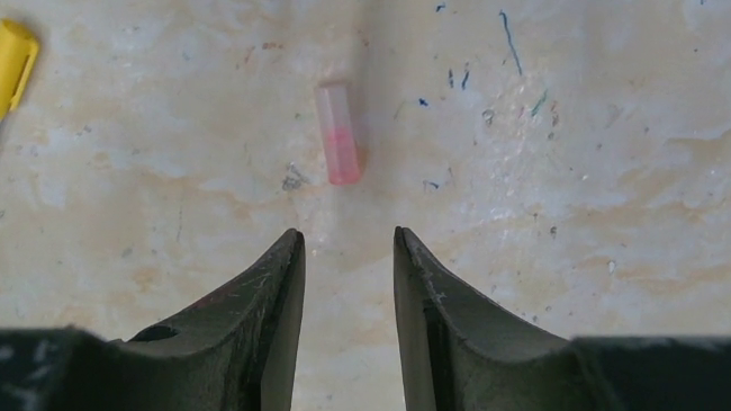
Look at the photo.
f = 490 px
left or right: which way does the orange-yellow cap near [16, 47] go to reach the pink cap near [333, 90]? Right
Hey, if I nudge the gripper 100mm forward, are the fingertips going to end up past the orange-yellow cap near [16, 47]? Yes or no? Yes
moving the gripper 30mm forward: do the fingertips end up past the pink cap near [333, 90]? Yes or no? No
